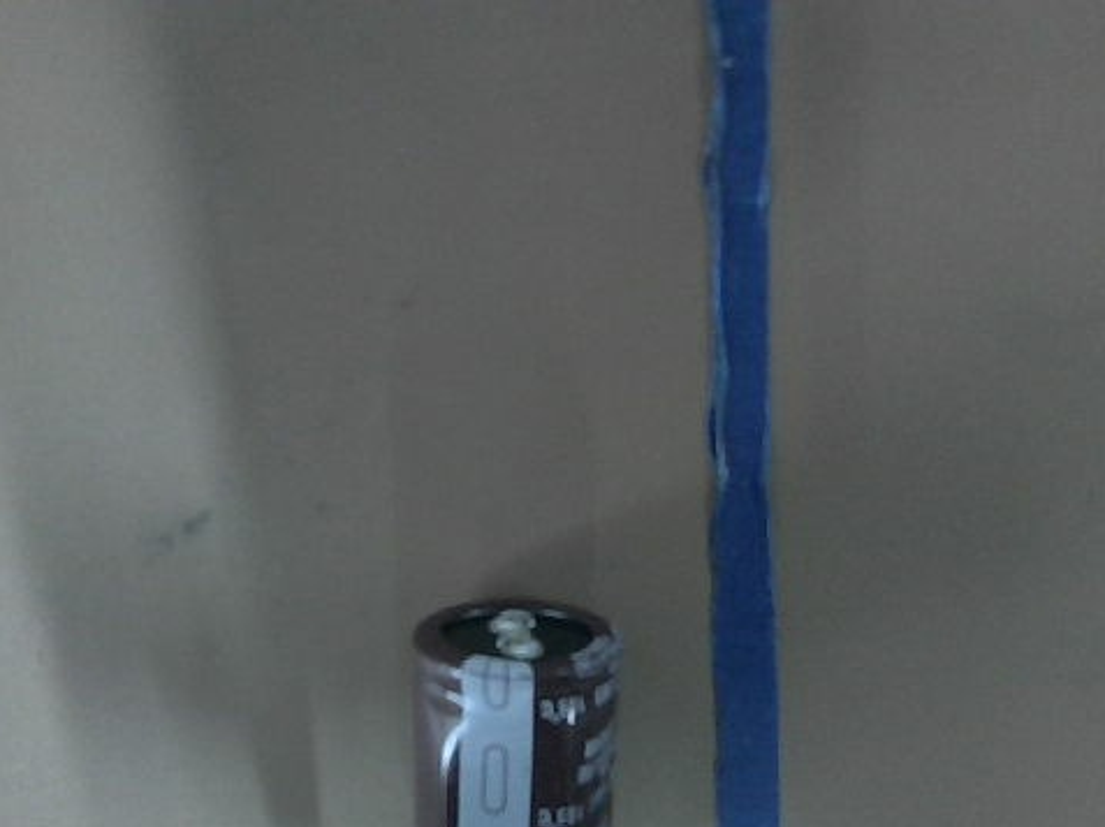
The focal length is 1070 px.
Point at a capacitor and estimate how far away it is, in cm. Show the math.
Location: (515, 693)
Edges: (418, 796), (610, 796)
Apparent size = 610 - 418 = 192 px
True size ≈ 2.7 cm
Distance from the camera = focal length * true size / apparent size = 1070 * 2.7 / 192 = 15.0 cm
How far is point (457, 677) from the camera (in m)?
0.143
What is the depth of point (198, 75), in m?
0.143
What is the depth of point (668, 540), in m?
0.167
